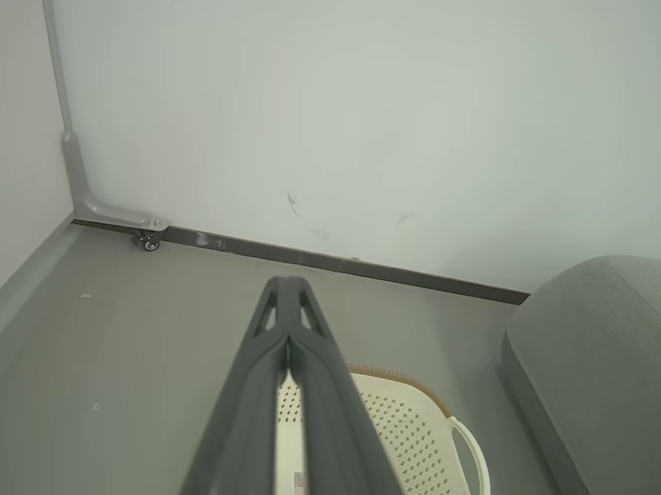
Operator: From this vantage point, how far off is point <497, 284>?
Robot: approx. 103.0 cm
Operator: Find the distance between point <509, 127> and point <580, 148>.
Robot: approx. 17.7 cm
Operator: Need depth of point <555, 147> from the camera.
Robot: approx. 78.4 cm
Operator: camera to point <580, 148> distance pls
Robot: approx. 78.5 cm
